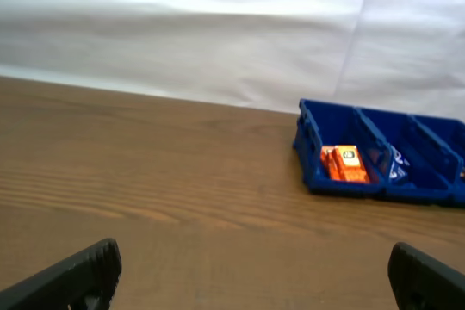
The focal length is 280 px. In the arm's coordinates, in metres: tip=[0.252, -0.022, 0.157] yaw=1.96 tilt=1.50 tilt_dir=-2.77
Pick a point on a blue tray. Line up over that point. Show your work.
Blue tray: pixel (445, 150)
Spot straight below the gripper: below the picture
Gap right in the picture ≈ 0.273 m
Gap up in the picture ≈ 0.290 m
Picture right, in the arm's axes = (cos(yaw), sin(yaw)) = (cos(1.96), sin(1.96)) = (-0.379, 0.925)
Picture up, in the arm's axes = (-sin(yaw), cos(yaw)) = (-0.925, -0.379)
Move = gap right × picture right + gap up × picture up = 0.273 × (-0.379, 0.925) + 0.290 × (-0.925, -0.379) = (-0.372, 0.143) m
Target = tip + move = (0.252, -0.022) + (-0.372, 0.143) = (-0.120, 0.121) m
Length of the move = √((-0.372)² + 0.143²) = 0.399 m
Lined up before moving (within 0.02 m)? 0.399 ≥ 0.02, so no
